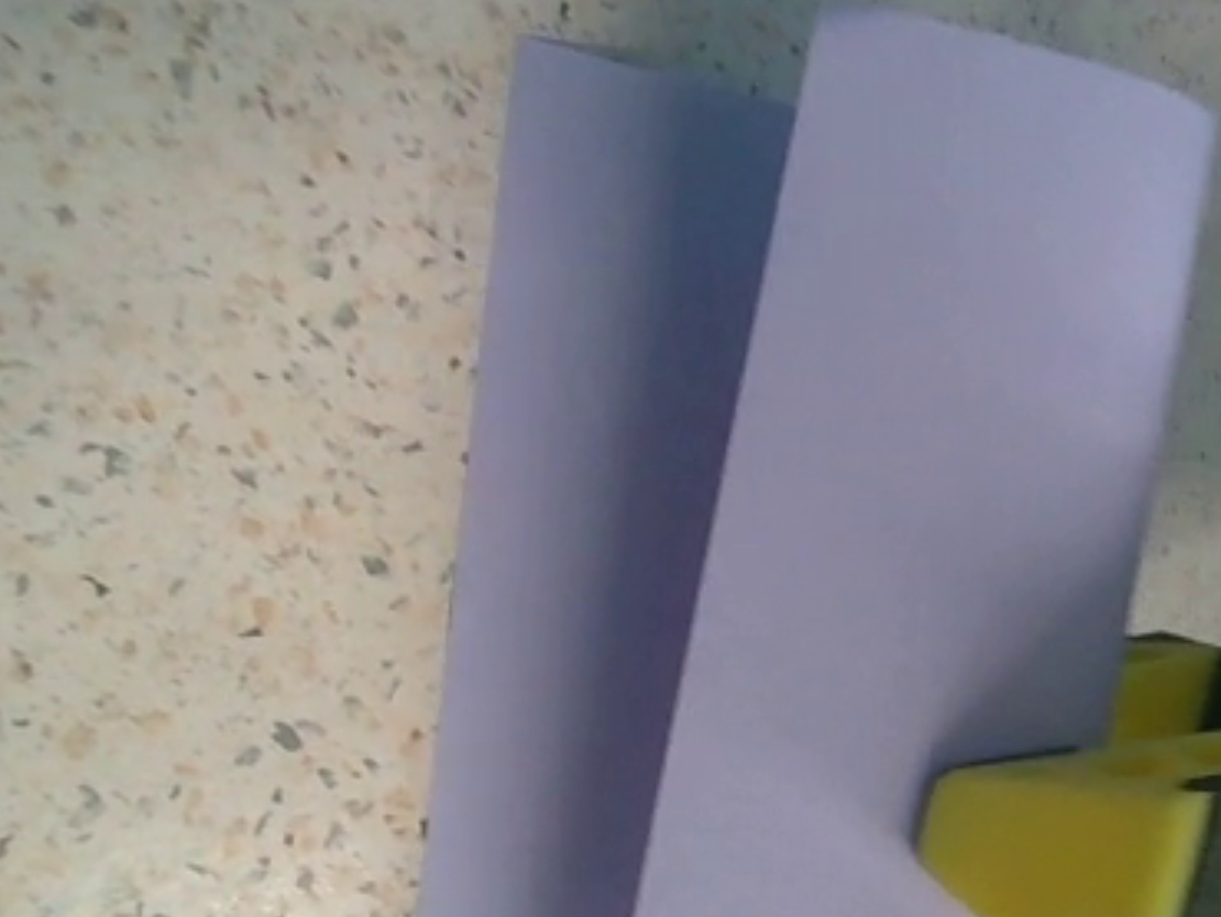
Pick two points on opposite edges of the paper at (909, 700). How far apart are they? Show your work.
Physical span ≈ 6.1 cm
Edge pixels: (688, 660), (1091, 733)
Apparent span = sqrt((1091 - 688)^2 + (733 - 660)^2) = 410 px
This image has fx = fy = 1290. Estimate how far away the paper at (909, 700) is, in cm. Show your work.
Depth = focal length * physical span / apparent span = 1290 * 6.1 / 410 = 19.2 cm
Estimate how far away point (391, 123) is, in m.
0.176
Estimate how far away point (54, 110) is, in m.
0.145
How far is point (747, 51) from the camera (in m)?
0.225
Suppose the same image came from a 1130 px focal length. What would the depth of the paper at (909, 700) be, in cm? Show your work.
Depth = focal length * physical span / apparent span = 1130 * 6.1 / 410 = 16.8 cm
